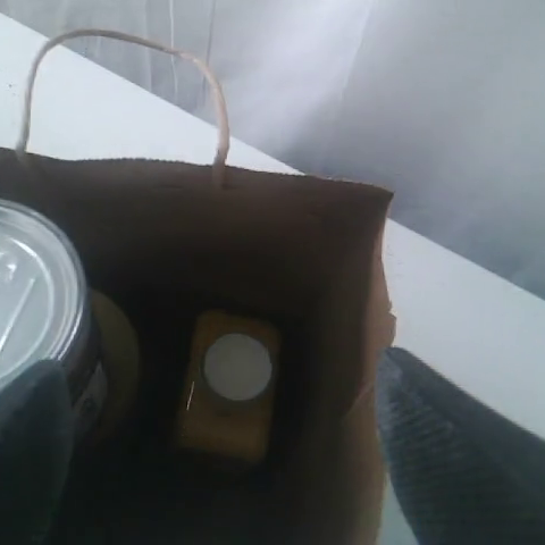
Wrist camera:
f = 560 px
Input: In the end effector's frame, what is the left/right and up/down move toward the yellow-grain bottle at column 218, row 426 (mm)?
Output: right 4, down 118
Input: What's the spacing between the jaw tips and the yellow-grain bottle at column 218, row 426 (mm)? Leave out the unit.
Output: 187
